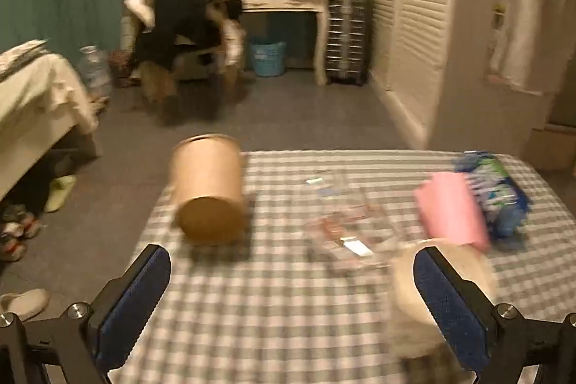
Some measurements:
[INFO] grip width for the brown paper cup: 6.4 centimetres.
